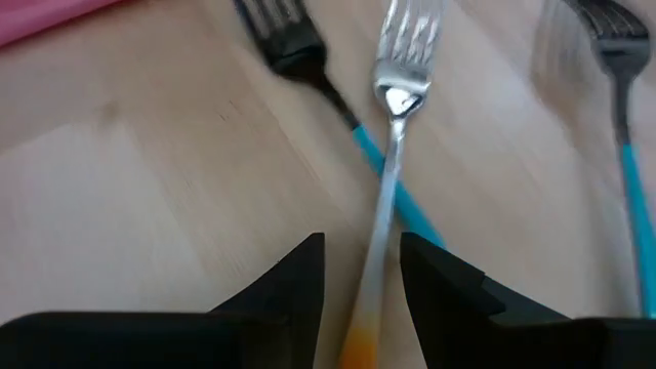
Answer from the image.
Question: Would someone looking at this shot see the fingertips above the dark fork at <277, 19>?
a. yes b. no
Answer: b.

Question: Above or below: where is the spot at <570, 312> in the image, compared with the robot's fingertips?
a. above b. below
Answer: b.

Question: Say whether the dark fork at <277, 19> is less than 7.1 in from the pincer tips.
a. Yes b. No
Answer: a.

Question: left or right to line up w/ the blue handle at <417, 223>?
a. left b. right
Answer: b.

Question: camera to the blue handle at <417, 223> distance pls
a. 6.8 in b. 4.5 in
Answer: b.

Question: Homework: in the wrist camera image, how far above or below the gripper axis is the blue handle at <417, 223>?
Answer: 0.2 in up

